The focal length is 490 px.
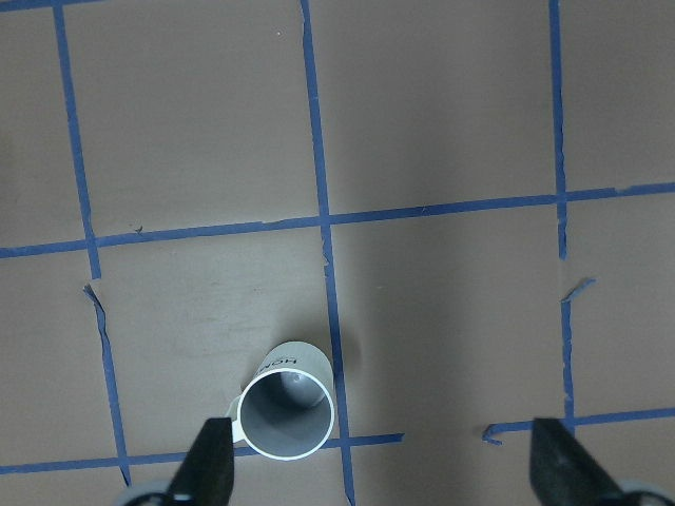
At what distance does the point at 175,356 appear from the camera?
512mm

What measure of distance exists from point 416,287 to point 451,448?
18.0 cm

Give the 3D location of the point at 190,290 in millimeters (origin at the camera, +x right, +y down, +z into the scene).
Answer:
(-154, 37, 504)

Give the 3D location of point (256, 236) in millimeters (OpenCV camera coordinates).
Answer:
(-85, -19, 498)

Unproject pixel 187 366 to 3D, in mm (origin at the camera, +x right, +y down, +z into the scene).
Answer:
(-161, 117, 514)

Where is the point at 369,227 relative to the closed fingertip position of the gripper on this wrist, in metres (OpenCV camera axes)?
(0.017, -0.086, 0.336)

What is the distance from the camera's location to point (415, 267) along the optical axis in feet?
1.645

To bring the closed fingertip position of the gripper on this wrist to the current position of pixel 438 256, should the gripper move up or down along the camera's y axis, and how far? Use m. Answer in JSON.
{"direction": "up", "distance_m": 0.056}

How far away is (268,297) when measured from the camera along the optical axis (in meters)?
0.505

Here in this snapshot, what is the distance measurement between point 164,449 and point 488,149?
0.463 m

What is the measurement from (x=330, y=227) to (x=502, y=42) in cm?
24.6

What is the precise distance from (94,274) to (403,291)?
31.8 cm

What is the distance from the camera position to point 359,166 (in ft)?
1.606

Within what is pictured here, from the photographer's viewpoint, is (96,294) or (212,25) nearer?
(212,25)

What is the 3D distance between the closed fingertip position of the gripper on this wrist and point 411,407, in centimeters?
37.9

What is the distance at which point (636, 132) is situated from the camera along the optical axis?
486mm

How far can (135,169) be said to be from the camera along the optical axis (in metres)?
0.490

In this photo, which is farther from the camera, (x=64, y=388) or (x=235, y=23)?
(x=64, y=388)

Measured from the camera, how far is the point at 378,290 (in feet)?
1.654

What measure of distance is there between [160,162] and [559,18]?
416 mm

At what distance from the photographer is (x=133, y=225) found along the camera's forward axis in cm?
49.6

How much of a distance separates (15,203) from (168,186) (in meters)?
0.157

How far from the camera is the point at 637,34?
0.475 m

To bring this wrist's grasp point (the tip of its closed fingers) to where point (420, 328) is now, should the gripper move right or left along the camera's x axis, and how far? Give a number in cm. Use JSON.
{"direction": "right", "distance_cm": 7.1}
